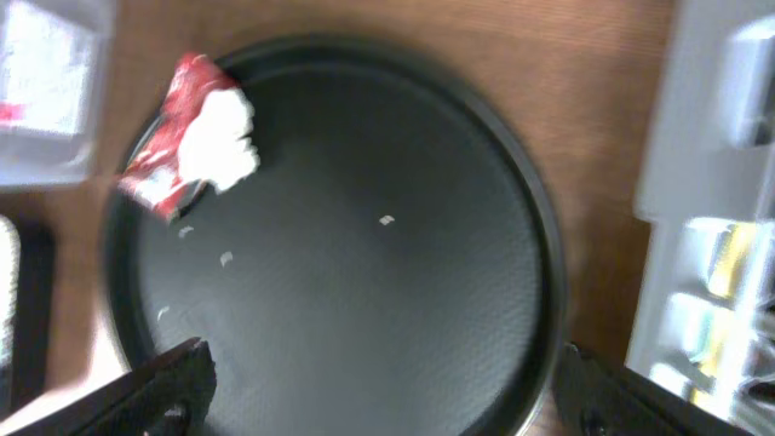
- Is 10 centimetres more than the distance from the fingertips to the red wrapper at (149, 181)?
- no
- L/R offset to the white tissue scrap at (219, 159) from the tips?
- left 12.1 centimetres
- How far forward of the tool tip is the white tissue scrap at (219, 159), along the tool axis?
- 20.5 centimetres
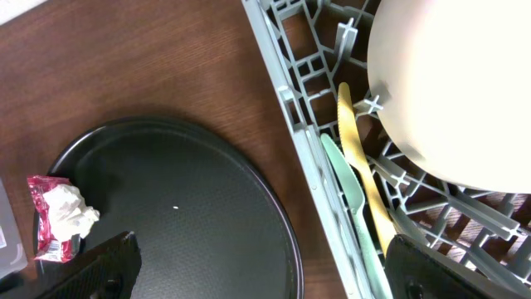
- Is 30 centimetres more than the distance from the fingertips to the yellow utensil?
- yes
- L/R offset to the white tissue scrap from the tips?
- left 23.5 centimetres
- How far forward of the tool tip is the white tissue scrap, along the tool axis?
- 18.9 centimetres
